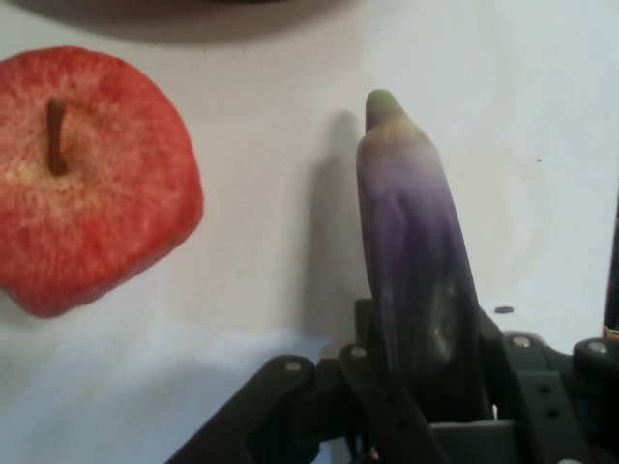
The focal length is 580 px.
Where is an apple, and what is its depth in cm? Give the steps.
Pixel: (102, 190)
Edge pixels: (101, 53), (101, 296)
Apparent size = 296 - 53 = 243 px
Actual size: about 6.6 cm
Depth = focal length * actual size / apparent size = 580 * 6.6 / 243 = 15.8 cm
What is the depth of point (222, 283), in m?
0.214
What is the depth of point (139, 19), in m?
0.222
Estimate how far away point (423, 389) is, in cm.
13.9
